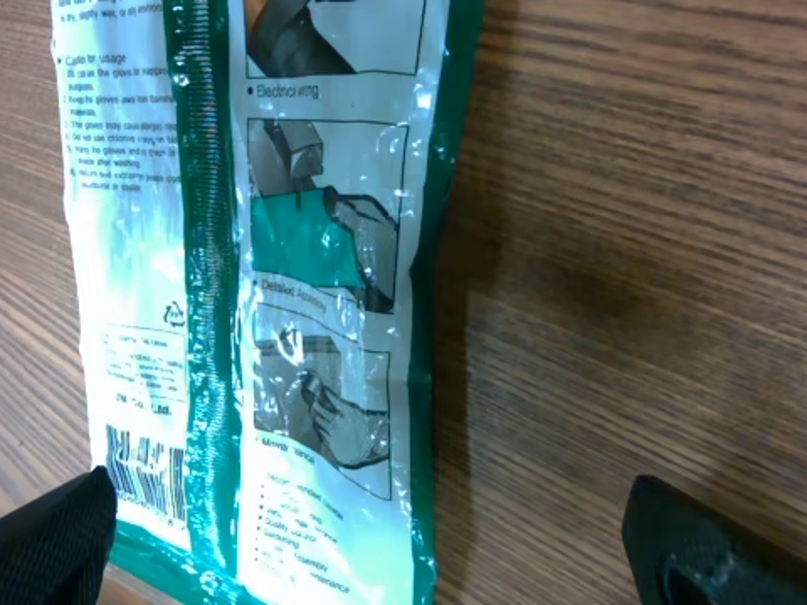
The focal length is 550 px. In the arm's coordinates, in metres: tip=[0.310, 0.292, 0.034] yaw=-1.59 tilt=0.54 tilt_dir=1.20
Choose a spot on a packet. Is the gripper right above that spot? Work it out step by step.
Packet: at (264, 111)
Spot straight below the gripper: (460, 405)
Offset right in the picture: about -0.043 m
Offset up in the picture: about 0.068 m
Picture right, in the arm's axes = (cos(yaw), sin(yaw)) = (cos(-1.59), sin(-1.59)) = (-0.019, -1.000)
Picture up, in the arm's axes = (-sin(yaw), cos(yaw)) = (1.000, -0.019)
Move = offset right * picture right + offset up * picture up = -0.043 * (-0.019, -1.000) + 0.068 * (1.000, -0.019) = (0.069, 0.042) m
Target = tip + move = (0.310, 0.292) + (0.069, 0.042) = (0.379, 0.334) m
Distance to move = sqrt(0.069^2 + 0.042^2) = 0.081 m
Lined up (within 0.02 m)? 0.081 >= 0.02, so no
